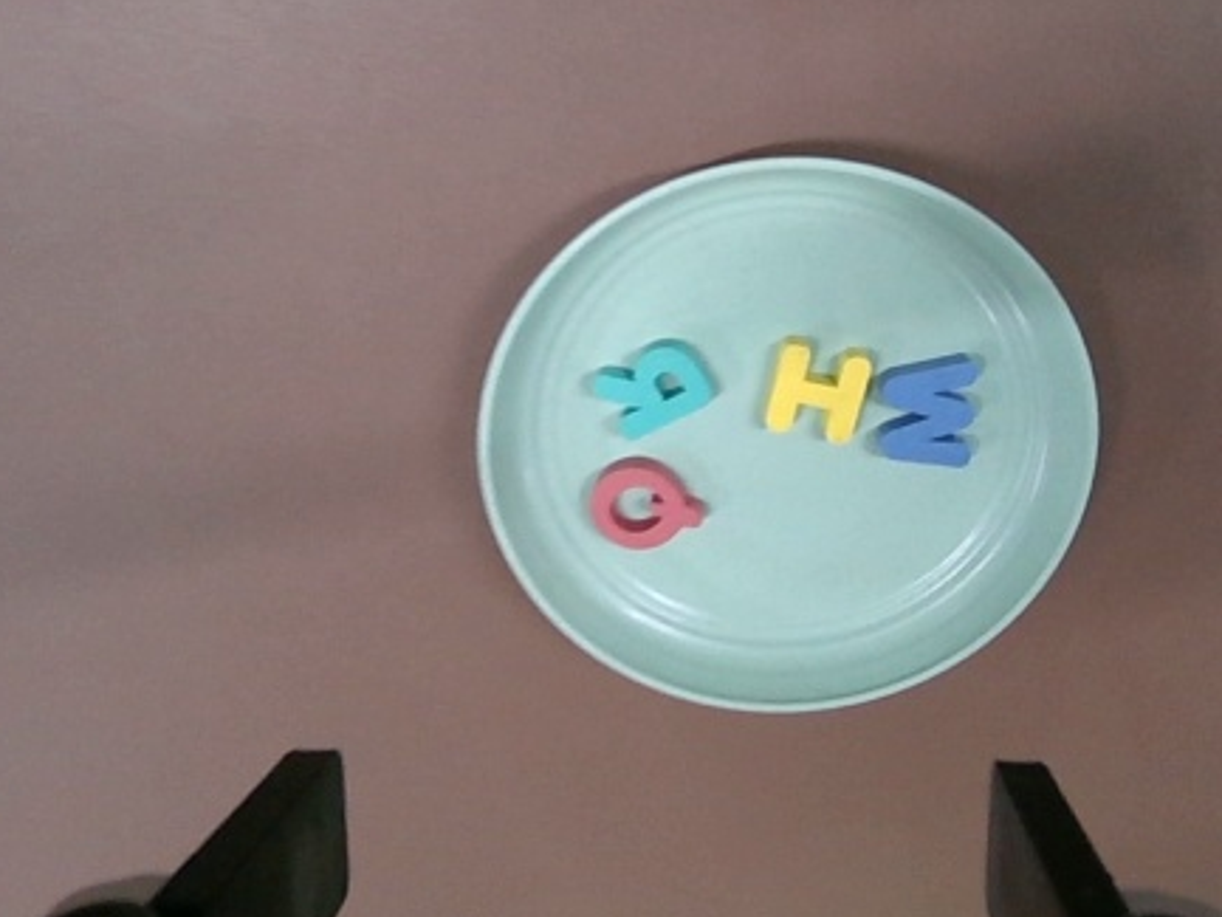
Prompt: How much is the width of the blue letter near (929, 410)?
Response: Close to 3.1 centimetres.

Prompt: Do you know how wide the teal letter near (653, 385) is?
Response: About 3.1 centimetres across.

Prompt: how far is the teal letter near (653, 385) from the mint green plate near (791, 608) in real life
Response: Approximately 10.3 centimetres.

